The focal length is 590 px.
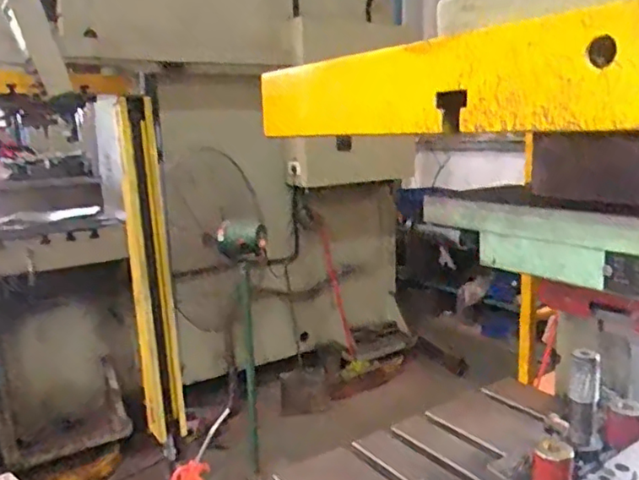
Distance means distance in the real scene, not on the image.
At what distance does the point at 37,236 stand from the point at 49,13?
32.49 inches

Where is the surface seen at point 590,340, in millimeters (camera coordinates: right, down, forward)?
(581, 214, 1233)

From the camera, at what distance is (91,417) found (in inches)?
101.86

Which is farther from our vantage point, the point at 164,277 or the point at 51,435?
the point at 51,435

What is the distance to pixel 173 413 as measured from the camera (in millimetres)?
990

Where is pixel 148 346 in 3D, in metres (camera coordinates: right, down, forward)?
(-0.272, 0.170, 0.948)

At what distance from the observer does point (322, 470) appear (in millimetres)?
1163

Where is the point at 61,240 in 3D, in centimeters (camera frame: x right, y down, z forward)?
(-102.8, 0.2, 237.5)

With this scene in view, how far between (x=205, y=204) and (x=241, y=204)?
0.593 feet

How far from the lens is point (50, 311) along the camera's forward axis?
2446 millimetres

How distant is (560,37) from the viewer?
0.45 metres

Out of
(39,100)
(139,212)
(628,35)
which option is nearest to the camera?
(628,35)

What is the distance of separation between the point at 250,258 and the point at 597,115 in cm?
194.9

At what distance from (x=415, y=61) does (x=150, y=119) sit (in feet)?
1.59

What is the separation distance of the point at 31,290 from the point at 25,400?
44.7 cm

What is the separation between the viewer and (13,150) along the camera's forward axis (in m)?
2.47

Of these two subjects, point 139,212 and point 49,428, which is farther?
point 49,428

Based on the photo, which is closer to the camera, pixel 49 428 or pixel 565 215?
pixel 565 215

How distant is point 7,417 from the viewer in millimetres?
2296

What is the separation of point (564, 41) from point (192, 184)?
2133 millimetres

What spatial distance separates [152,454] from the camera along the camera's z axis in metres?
2.69

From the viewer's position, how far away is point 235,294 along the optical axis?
2422 millimetres

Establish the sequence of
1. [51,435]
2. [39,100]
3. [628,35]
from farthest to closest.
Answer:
[51,435] > [39,100] > [628,35]
